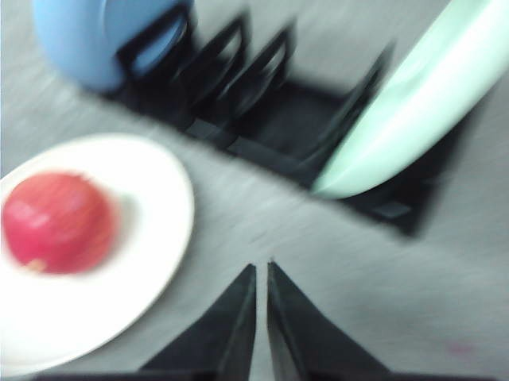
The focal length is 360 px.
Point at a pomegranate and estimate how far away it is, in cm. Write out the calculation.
Pixel: (59, 220)
Opposite edges: (59, 172), (59, 273)
Size in the image = 273 - 172 = 101 px
Actual size ~ 7.1 cm
Distance = focal length * actual size / size in the image = 360 * 7.1 / 101 = 25.3 cm
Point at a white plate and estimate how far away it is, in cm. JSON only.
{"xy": [57, 317], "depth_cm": 26.9}
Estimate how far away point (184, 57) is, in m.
0.41
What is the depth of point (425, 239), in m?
0.27
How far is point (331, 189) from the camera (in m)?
0.22
